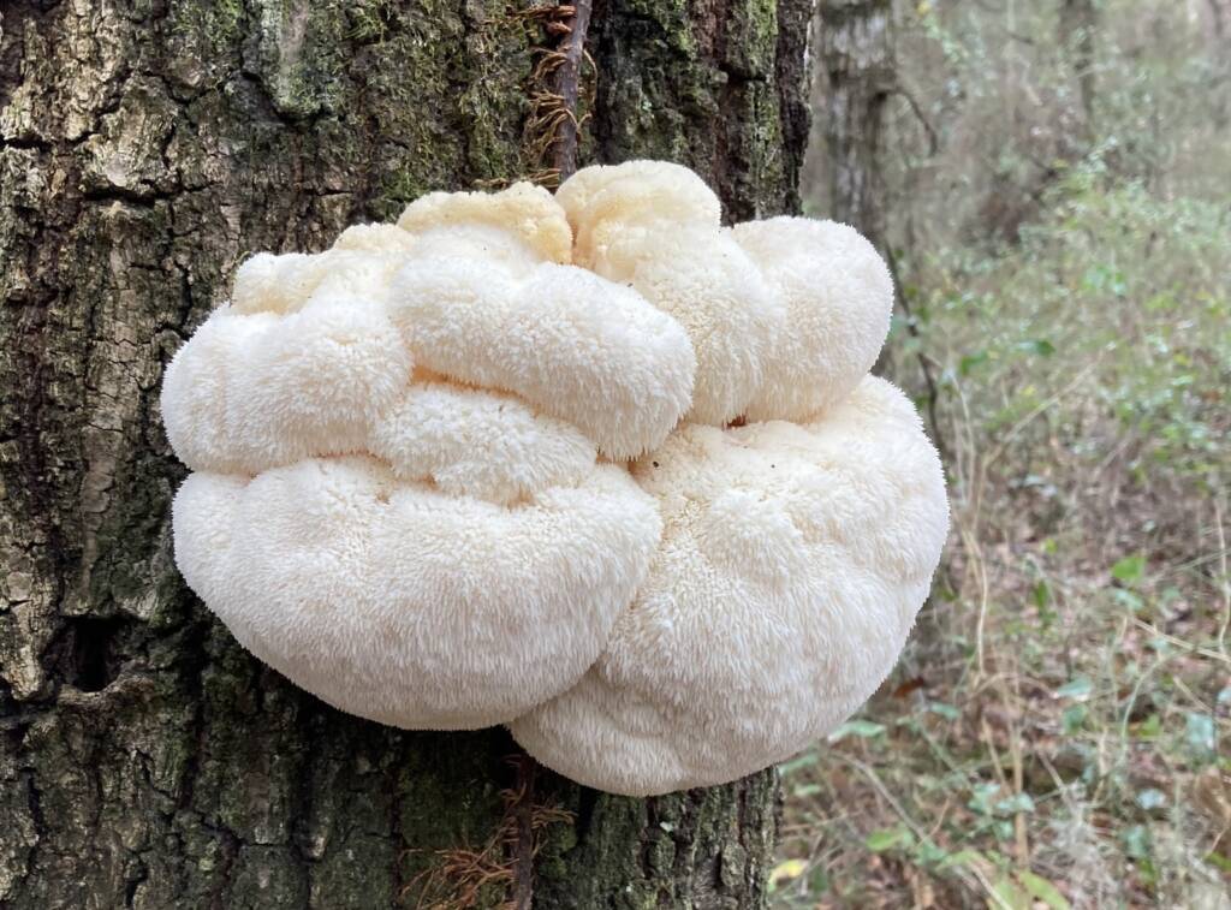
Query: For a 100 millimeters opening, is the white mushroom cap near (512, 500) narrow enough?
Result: no
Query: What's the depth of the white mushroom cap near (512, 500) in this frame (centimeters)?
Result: 40.1
